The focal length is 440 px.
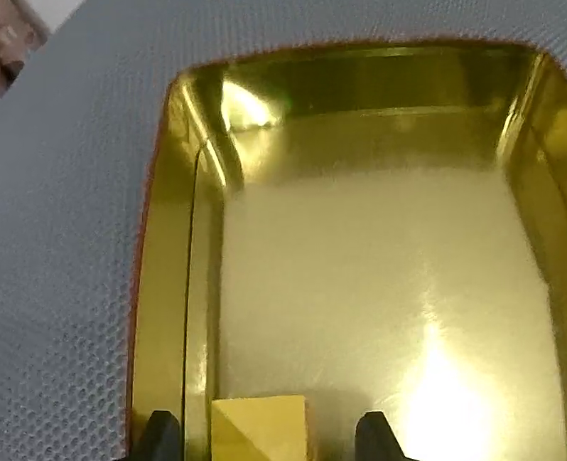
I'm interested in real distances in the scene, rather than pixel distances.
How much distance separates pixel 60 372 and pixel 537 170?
0.775 ft

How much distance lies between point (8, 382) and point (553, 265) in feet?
0.821

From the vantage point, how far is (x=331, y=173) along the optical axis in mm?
201

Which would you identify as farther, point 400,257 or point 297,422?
point 400,257

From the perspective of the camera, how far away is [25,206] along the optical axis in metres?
0.218

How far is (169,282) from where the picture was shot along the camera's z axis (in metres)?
0.153

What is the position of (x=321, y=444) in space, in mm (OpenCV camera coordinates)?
(14, 75, 140)

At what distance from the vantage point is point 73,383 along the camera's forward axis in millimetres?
160

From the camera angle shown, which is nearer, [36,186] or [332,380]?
[332,380]

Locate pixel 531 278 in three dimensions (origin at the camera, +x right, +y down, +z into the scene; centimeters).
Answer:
(10.4, 1.6, 16.1)

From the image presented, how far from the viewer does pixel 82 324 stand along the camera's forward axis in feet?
0.572

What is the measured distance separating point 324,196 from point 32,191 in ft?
0.541

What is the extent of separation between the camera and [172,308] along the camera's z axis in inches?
5.91

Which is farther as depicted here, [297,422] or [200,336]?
[200,336]

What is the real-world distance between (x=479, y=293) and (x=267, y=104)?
0.132 meters

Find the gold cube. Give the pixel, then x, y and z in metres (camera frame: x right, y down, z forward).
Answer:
(260,444), at (-0.006, 0.060, 0.112)

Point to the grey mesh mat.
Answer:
(1,324)

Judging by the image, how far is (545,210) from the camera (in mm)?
173

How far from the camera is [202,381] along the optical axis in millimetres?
154
